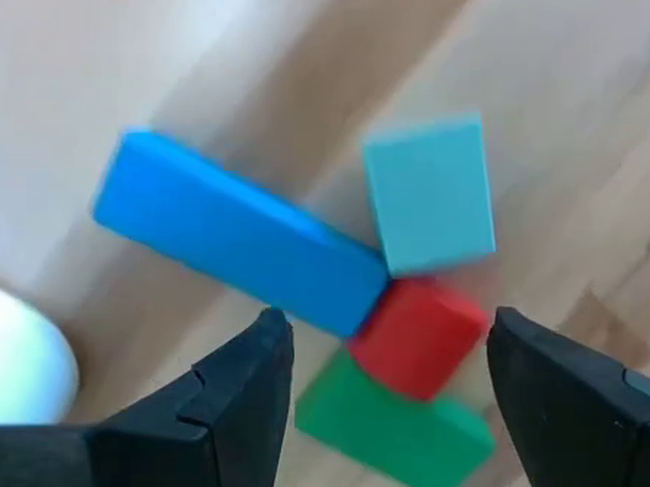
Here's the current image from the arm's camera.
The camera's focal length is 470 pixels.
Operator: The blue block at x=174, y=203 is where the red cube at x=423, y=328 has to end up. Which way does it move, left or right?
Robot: left
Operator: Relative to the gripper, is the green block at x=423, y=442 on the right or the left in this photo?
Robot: right
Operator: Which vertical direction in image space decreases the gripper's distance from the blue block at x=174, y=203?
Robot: up
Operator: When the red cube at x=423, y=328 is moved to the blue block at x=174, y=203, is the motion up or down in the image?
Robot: up
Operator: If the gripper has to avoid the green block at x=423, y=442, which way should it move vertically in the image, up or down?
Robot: up
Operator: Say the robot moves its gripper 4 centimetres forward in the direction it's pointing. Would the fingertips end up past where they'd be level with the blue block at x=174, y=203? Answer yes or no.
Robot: Yes
